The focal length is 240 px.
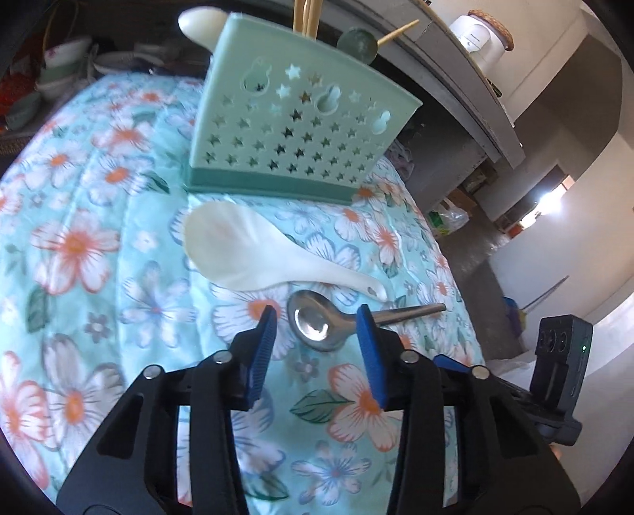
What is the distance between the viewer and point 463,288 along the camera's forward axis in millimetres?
1497

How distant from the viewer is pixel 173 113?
0.676 feet

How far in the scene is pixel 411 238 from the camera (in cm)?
30.1

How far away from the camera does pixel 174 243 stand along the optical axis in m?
0.143

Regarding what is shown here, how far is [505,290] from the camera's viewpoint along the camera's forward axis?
202.8 centimetres

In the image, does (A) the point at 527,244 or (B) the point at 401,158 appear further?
(A) the point at 527,244

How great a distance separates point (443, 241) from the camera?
173.2 centimetres

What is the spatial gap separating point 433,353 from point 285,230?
18.6cm

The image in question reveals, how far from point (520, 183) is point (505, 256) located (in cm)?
240.1

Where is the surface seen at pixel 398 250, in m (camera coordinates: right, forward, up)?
(0.092, 0.271, 0.001)

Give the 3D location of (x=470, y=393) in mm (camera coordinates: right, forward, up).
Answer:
(50, 58, -46)

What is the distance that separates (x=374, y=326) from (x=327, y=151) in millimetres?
161

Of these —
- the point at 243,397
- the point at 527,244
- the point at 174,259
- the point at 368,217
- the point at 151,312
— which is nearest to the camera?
the point at 243,397

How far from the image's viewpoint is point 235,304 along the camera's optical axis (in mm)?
141

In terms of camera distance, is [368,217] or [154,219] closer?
[154,219]

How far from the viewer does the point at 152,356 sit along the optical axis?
3.88 inches

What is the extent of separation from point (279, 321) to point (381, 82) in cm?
19.3

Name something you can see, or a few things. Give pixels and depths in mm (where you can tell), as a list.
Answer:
- steel spoon [317, 327]: 160 mm
- floral cloth [99, 245]
- white spoon [253, 253]: 167 mm
- green caddy [293, 130]: 174 mm
